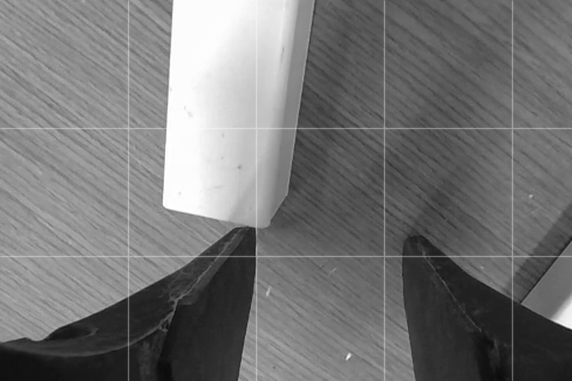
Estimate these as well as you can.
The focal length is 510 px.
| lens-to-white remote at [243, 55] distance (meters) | 0.115 |
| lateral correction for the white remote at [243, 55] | left |
